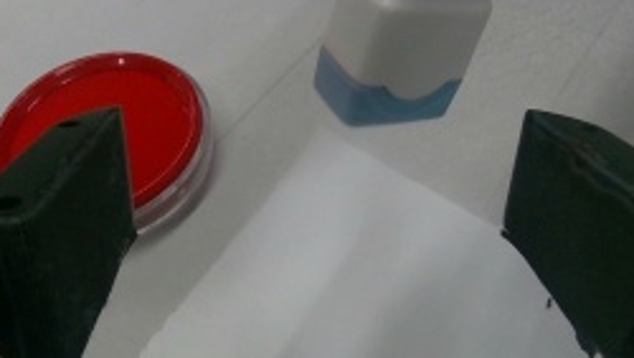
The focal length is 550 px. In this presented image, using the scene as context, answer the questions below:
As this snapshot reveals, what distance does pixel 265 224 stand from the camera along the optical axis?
180 millimetres

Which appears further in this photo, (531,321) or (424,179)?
(424,179)

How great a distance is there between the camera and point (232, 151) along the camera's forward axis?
0.200m

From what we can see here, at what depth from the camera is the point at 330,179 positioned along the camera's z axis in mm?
188

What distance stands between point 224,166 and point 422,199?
7.0 cm

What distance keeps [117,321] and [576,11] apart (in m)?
0.215

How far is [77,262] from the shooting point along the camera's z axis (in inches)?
3.25

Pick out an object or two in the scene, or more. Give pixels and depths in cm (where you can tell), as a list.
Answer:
- loose white paper sheet (381, 321): 16.0 cm
- small blue-and-white block (404, 34)

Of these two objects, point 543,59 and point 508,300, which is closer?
point 508,300

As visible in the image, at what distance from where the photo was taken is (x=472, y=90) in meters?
0.212

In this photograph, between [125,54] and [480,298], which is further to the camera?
[125,54]

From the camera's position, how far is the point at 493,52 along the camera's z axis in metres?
0.223

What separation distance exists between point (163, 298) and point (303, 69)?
0.349 ft

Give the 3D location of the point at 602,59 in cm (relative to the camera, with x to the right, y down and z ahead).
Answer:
(10.9, -4.6, 21.9)

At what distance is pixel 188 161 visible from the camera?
0.598 ft

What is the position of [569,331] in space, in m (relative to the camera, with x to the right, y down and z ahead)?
(0.071, 0.043, 0.158)

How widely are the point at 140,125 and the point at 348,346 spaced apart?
0.104 m

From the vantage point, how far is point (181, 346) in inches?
6.22
